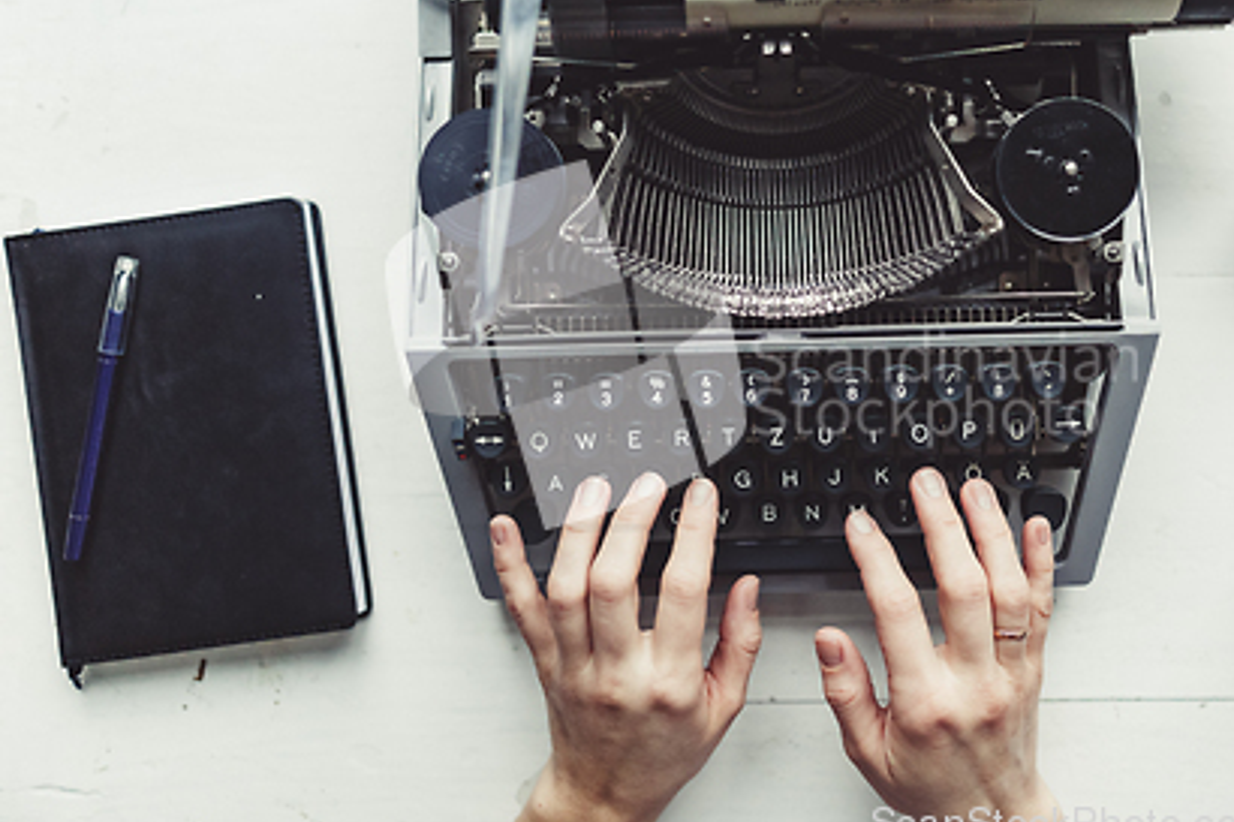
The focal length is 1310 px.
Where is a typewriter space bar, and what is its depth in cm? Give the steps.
Location: (790, 555)
Endpoints: (645, 558), (925, 555)
Size in pixels = sqrt((925 - 645)^2 + (558 - 555)^2) = 280 px
True size: about 12.0 cm
Depth = focal length * true size / size in pixels = 1310 * 12.0 / 280 = 56.1 cm
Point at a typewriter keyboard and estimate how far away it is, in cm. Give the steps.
Location: (784, 435)
Endpoints: (458, 441), (1091, 435)
Size in pixels = sqrt((1091 - 458)^2 + (441 - 435)^2) = 633 px
True size: about 25.6 cm
Depth = focal length * true size / size in pixels = 1310 * 25.6 / 633 = 53.0 cm
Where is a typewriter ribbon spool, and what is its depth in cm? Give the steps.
Location: (1066, 170)
Endpoints: (1012, 215), (1124, 124)
Size in pixels = sqrt((1124 - 1012)^2 + (215 - 124)^2) = 144 px
True size: about 5.3 cm
Depth = focal length * true size / size in pixels = 1310 * 5.3 / 144 = 48.2 cm
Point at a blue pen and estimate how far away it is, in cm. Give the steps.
Location: (100, 398)
Endpoints: (70, 558), (127, 257)
Size in pixels = sqrt((127 - 70)^2 + (558 - 257)^2) = 306 px
True size: about 13.6 cm
Depth = focal length * true size / size in pixels = 1310 * 13.6 / 306 = 58.2 cm
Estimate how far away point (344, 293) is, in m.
0.600
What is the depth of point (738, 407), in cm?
52.3
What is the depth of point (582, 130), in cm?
50.9
